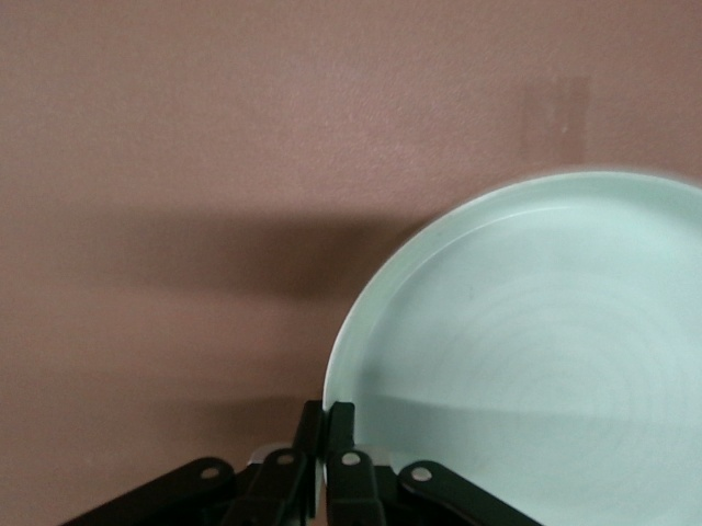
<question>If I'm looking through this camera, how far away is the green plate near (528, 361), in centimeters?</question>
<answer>15.8 cm.</answer>
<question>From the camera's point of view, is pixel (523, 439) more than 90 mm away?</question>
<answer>Yes.</answer>
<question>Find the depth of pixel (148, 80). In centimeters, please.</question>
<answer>14.5 cm.</answer>
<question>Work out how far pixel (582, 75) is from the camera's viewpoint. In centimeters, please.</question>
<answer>14.4 cm.</answer>
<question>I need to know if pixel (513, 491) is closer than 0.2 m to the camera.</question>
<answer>Yes.</answer>
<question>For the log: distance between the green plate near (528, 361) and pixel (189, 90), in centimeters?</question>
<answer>15.6 cm.</answer>
